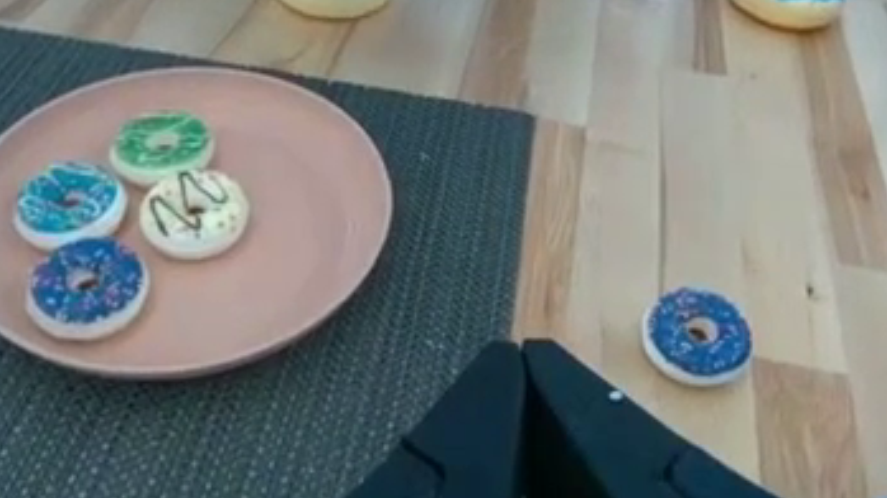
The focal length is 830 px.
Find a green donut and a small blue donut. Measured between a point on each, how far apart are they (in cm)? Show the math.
Green donut: at (166, 141), depth ≈ 41.3 cm
Small blue donut: at (695, 331), depth ≈ 37.5 cm
Gap in the image plane ≈ 27.0 cm
Depth gap = 41.3 − 37.5 = 3.8 cm
Distance = √(gap in the image plane² + depth gap²) = √(27.0² + 3.8²) = 27.3 cm
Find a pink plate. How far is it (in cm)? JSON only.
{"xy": [237, 303], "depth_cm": 36.6}
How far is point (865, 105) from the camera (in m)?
0.538
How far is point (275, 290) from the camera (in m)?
0.373
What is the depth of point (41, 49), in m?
0.489
